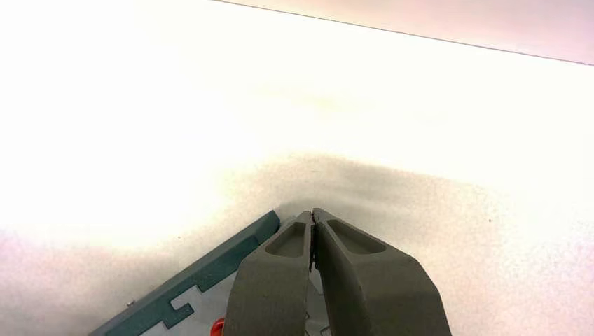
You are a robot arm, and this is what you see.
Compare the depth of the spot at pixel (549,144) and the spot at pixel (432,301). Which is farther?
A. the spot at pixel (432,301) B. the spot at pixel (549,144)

B

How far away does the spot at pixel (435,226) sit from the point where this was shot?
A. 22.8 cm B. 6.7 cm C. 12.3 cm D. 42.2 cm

A

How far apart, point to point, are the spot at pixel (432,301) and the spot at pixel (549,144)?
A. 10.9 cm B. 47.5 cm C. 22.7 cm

C

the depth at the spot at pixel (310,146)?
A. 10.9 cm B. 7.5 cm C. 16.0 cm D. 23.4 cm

D

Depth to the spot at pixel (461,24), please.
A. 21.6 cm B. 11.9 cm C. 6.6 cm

A

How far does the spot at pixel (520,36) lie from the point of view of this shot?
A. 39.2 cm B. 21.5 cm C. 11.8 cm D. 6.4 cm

B

